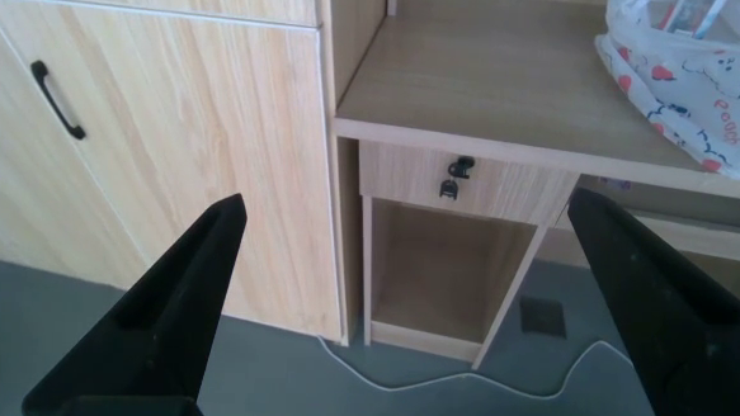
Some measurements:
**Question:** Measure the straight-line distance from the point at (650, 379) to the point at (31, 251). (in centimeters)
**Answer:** approx. 129.3 centimeters

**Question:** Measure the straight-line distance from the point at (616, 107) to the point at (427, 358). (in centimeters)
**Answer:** approx. 70.5 centimeters

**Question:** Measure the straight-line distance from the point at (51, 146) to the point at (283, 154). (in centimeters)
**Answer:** approx. 42.7 centimeters

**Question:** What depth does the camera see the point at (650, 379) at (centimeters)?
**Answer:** approx. 9.4 centimeters

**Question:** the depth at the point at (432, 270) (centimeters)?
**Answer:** approx. 105.2 centimeters

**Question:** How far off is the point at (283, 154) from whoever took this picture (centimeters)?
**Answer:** approx. 60.6 centimeters

